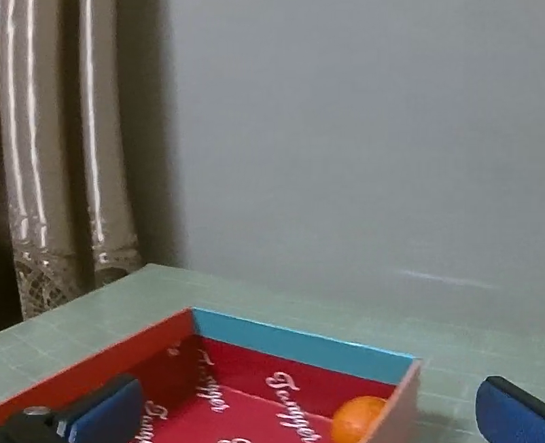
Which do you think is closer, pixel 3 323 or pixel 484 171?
pixel 484 171

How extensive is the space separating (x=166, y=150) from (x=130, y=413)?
58.2 cm

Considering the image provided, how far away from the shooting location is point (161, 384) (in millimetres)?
320

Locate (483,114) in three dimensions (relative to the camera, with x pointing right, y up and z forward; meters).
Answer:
(0.191, 0.100, 0.430)

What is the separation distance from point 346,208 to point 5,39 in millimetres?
522

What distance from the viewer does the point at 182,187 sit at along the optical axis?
66.6 cm

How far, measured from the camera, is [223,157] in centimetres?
61.7

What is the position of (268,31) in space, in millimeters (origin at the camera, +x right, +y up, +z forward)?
(-7, 214, 546)

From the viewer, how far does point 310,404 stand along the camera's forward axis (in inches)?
11.92

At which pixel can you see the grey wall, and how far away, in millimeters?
(448, 94), 446 millimeters

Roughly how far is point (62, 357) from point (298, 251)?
0.29 metres

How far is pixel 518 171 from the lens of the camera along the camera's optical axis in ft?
1.38

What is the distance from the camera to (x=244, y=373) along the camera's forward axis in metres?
0.33

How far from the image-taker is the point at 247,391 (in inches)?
13.00

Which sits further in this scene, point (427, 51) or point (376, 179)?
point (376, 179)

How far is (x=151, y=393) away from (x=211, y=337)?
5.7 cm

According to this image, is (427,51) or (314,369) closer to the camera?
(314,369)

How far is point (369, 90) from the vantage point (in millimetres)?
492
